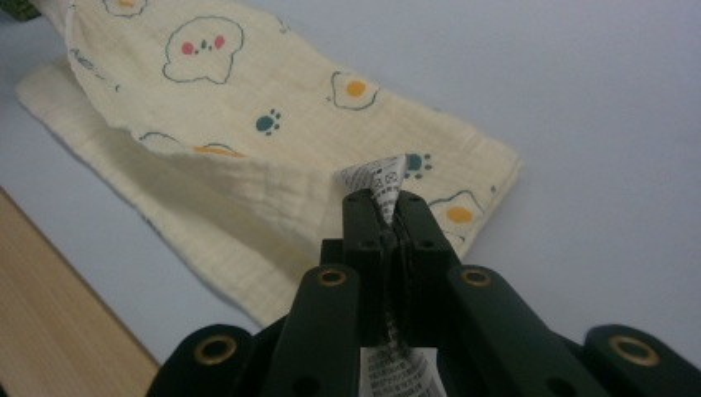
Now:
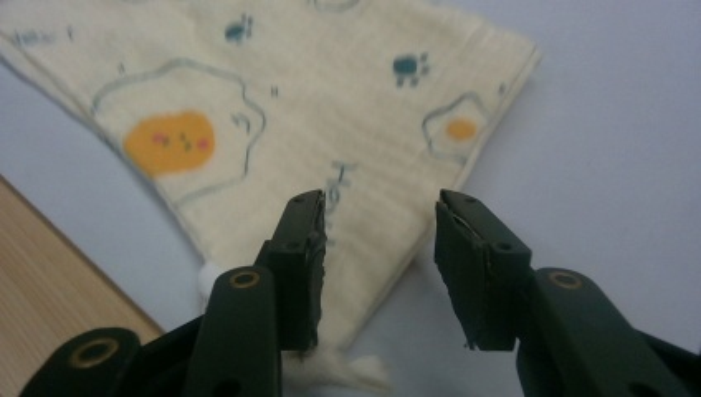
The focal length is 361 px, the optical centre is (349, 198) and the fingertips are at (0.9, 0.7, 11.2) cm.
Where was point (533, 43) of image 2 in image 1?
[517, 154]
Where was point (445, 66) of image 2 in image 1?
[445, 166]
